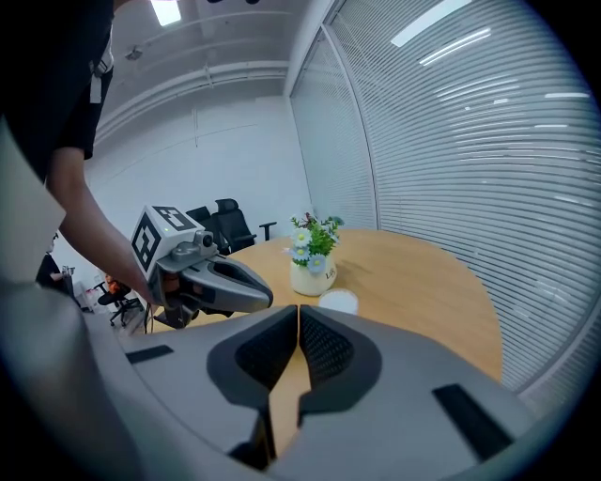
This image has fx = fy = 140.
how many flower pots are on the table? just one
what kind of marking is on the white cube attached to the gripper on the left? it has black and white square marker patterns, like fiducial tags.
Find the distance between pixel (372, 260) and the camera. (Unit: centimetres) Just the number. 42.2
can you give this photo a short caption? grippers at a round wooden table in an office
